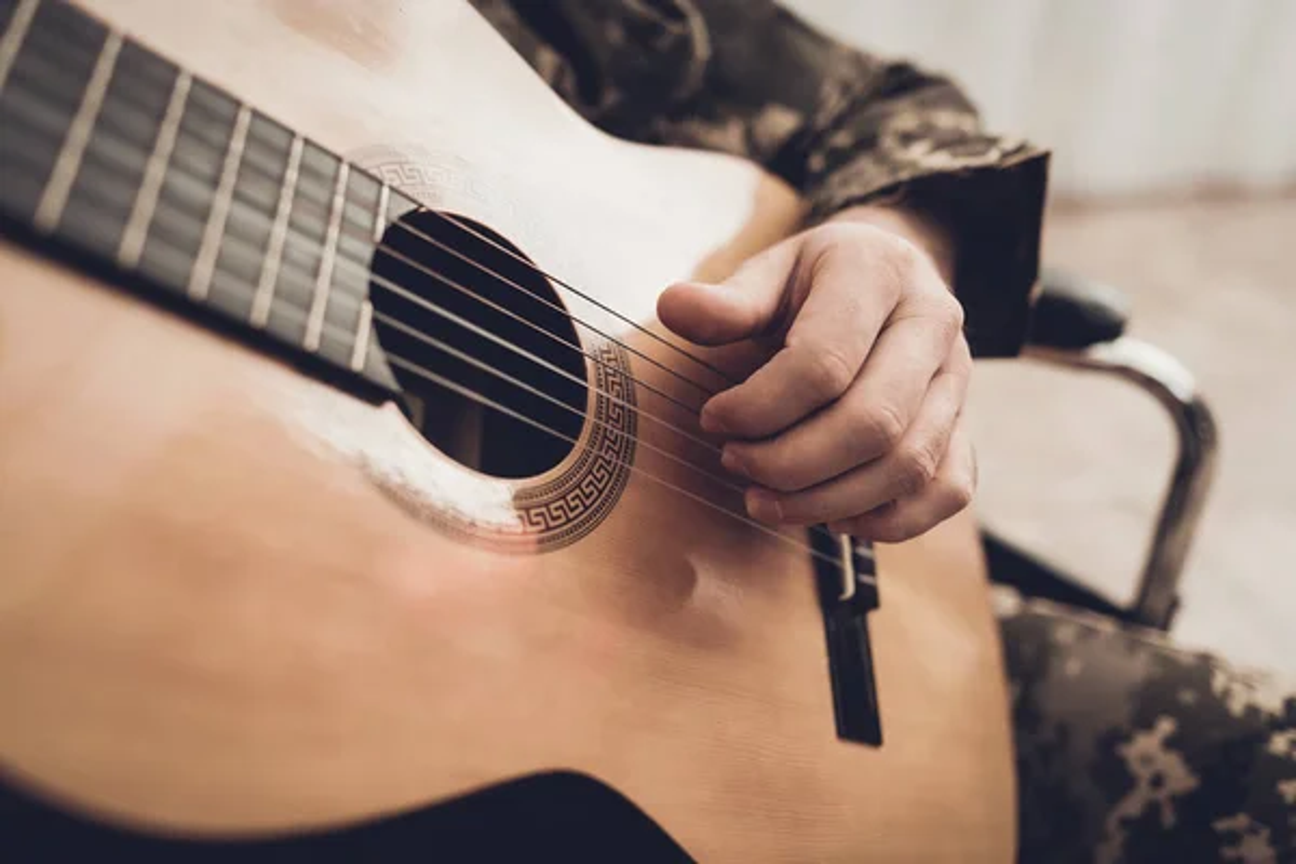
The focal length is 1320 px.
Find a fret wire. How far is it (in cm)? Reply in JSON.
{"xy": [76, 137], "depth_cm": 32.5}
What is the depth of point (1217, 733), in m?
0.515
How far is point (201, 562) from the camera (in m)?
0.323
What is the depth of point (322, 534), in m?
0.343
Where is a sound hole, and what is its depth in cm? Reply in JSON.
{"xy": [484, 342], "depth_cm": 46.6}
